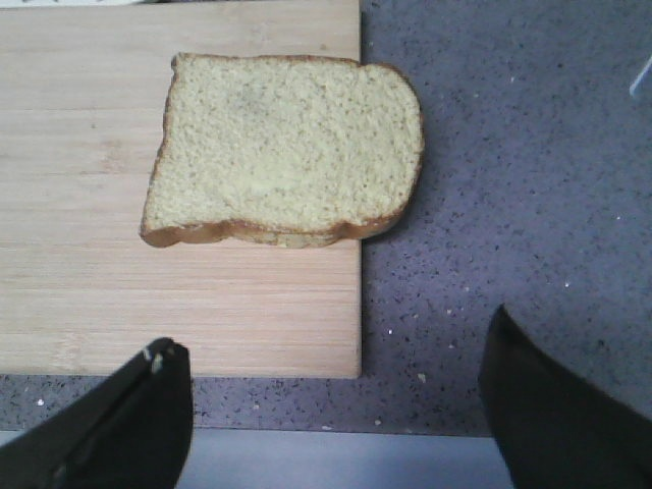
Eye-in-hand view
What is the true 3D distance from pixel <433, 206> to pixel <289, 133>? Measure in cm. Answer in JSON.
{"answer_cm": 9.0}
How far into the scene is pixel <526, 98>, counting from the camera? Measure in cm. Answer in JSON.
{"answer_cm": 30.5}
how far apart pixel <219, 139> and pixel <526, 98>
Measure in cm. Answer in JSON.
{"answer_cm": 18.4}
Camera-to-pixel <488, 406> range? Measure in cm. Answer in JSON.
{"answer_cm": 11.2}
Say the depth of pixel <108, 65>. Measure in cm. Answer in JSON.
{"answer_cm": 31.7}
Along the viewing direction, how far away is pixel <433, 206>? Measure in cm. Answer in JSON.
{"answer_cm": 28.2}
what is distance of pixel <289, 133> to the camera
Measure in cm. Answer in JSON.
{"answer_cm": 26.9}
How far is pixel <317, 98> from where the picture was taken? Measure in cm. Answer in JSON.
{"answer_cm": 27.5}
